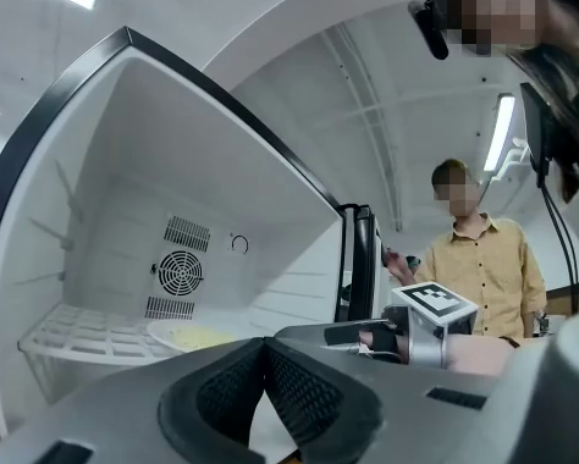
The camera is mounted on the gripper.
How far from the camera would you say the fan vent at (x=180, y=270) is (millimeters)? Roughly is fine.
Approx. 277 mm.
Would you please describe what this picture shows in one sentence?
A wide-angle view from a gripper shows an open, white-lined fridge with a plate on a wire shelf, while a person in a yellow shirt stands to the right.
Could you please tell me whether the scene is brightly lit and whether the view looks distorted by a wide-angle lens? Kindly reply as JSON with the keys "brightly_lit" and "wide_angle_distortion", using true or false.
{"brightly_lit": true, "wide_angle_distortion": true}
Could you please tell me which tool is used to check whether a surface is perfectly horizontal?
A spirit level
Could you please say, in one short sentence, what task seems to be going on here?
The gripper seems to be putting a plate into the fridge or taking it out.
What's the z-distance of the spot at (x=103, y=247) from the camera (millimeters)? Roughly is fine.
Approx. 184 mm.
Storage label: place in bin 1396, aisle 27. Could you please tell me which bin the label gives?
The label gives bin 1396.
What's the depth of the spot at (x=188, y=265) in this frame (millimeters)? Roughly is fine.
Approx. 291 mm.
